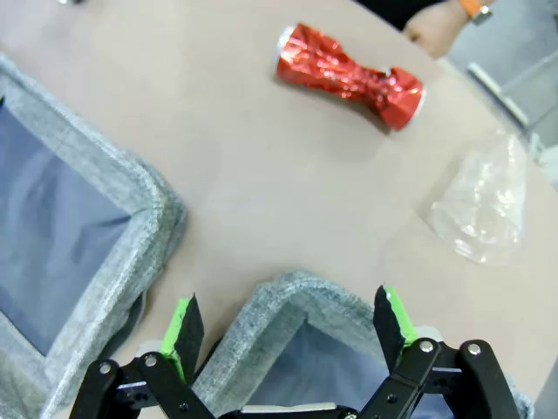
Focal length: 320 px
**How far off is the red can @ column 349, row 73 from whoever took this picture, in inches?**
9.1 inches

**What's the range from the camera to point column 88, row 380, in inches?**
3.1 inches

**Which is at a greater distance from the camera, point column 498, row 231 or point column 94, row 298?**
point column 498, row 231

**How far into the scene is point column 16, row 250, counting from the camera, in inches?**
8.4 inches

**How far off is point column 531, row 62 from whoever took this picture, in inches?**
41.0 inches

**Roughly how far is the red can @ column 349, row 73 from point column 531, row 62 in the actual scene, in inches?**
61.6 inches

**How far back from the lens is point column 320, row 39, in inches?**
9.0 inches

